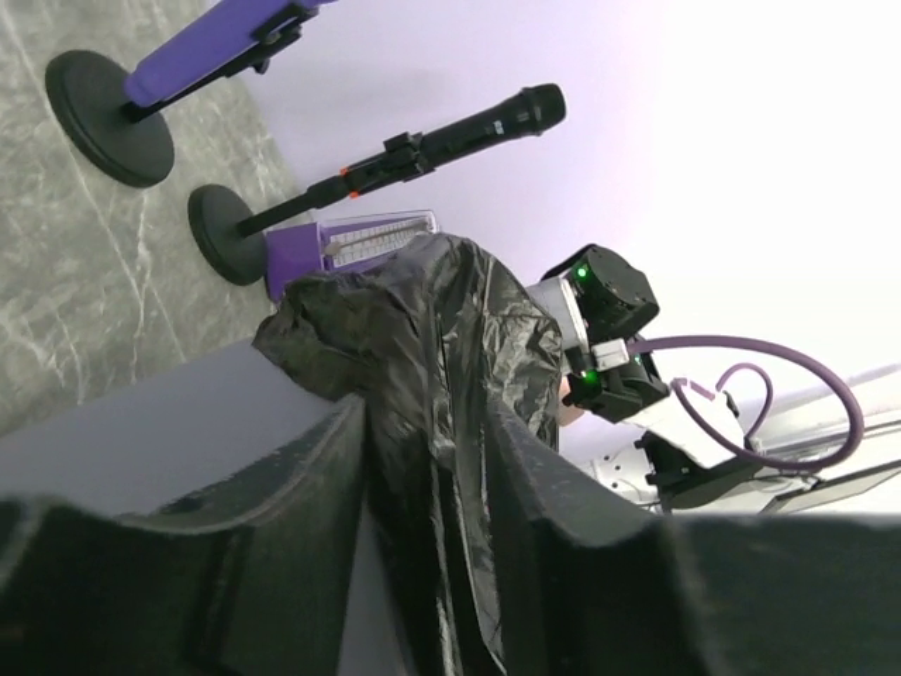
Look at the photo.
range to the black plastic trash bag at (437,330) from gripper tips	0.034 m
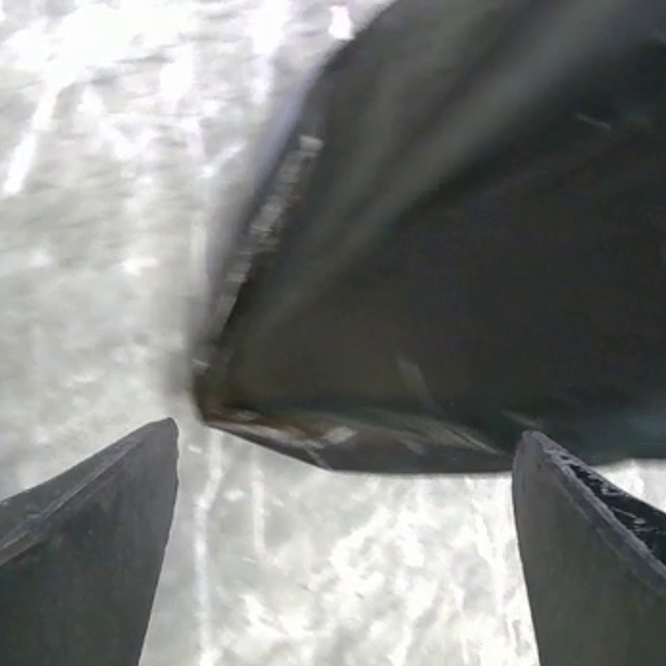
range to the black plastic trash bag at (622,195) from gripper tips	0.097 m
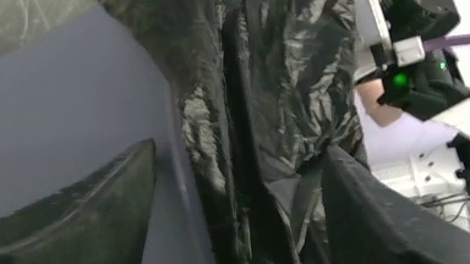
range to the black plastic trash bag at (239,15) from gripper tips	0.056 m
